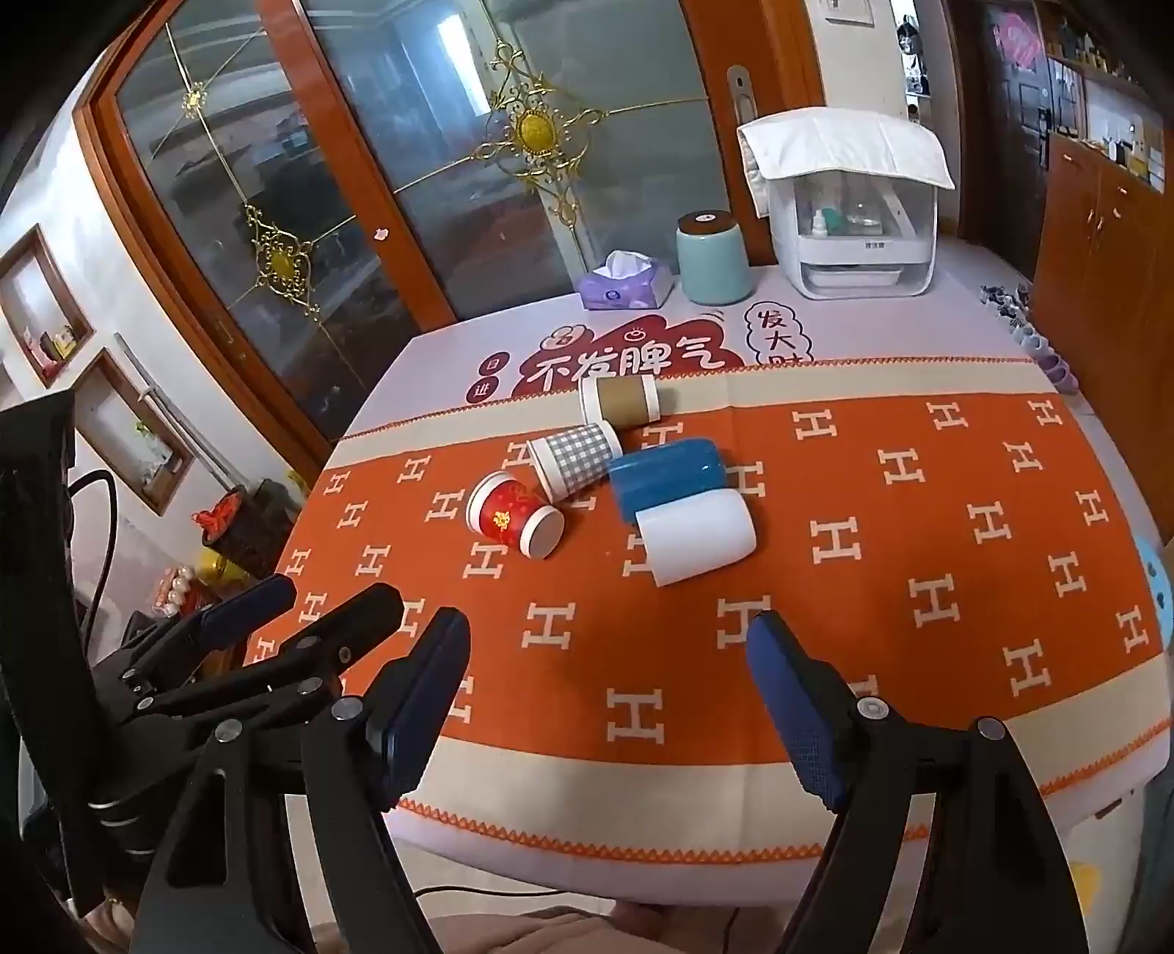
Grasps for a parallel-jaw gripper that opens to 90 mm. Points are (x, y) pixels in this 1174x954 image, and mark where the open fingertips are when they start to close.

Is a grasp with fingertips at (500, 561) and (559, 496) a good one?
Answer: Yes

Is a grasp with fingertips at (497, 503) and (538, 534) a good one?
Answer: No

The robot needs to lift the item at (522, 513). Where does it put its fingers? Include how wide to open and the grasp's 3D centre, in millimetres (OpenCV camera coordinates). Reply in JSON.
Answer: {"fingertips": [[489, 550], [542, 487]], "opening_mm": 85, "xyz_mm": [-90, 15, 445]}

